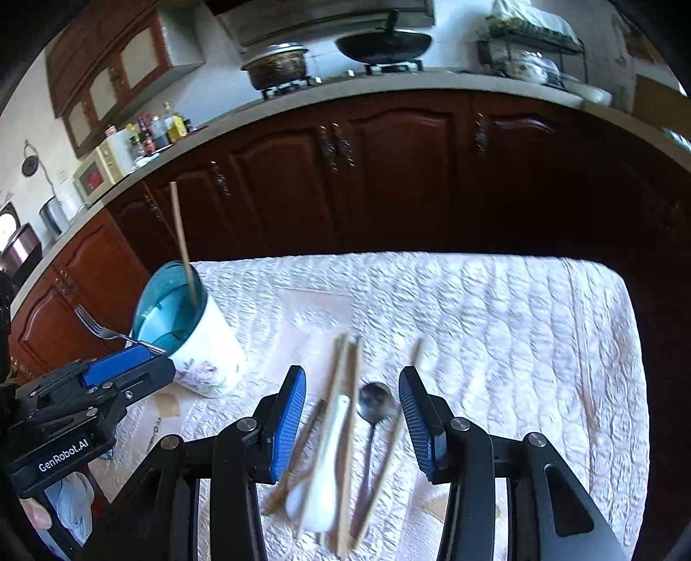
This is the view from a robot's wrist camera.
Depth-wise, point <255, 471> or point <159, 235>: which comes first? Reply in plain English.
Closer: point <255, 471>
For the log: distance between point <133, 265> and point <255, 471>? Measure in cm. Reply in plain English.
152.8 centimetres
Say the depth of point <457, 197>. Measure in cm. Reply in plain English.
Maybe 73.4 centimetres.
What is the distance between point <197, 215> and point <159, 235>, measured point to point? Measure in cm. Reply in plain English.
29.1 centimetres
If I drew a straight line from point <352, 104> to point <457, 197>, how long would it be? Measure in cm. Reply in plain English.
Close to 42.3 centimetres.
